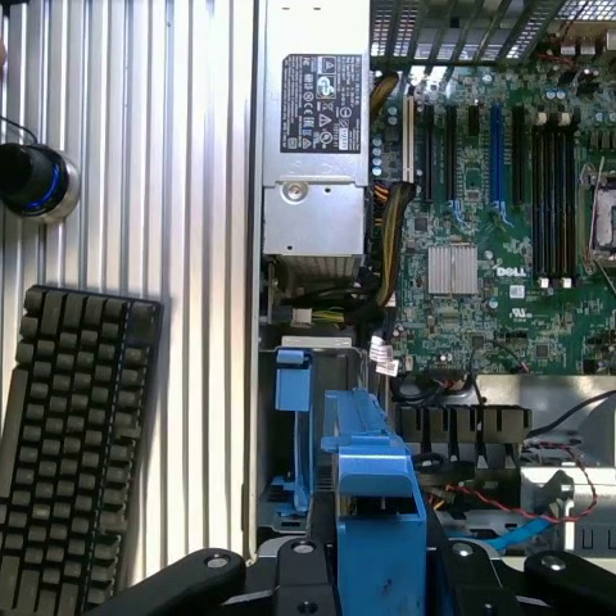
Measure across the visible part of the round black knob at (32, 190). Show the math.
Real span ≈ 6.7 cm
Endpoints: (32, 143), (32, 220)
Span in pixels = 220 − 143 = 77 px
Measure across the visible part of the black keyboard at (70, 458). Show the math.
Real span ≈ 12.1 cm
Endpoints: (0, 447), (135, 469)
Span in pixels = √((135 − 0)² + (469 − 447)²) = 137 px
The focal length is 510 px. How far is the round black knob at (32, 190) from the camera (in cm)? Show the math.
Depth = focal length × real span / span in pixels = 510 × 6.7 / 77 = 44.4 cm
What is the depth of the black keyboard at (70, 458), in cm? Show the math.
Depth = focal length × real span / span in pixels = 510 × 12.1 / 137 = 45.0 cm
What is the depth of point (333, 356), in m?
0.327
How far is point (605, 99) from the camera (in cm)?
45.6
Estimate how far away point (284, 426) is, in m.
0.347
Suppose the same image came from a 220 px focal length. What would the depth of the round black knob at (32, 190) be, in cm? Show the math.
Depth = focal length × real span / span in pixels = 220 × 6.7 / 77 = 19.1 cm
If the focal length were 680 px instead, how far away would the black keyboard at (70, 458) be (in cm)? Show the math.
Depth = focal length × real span / span in pixels = 680 × 12.1 / 137 = 60.1 cm
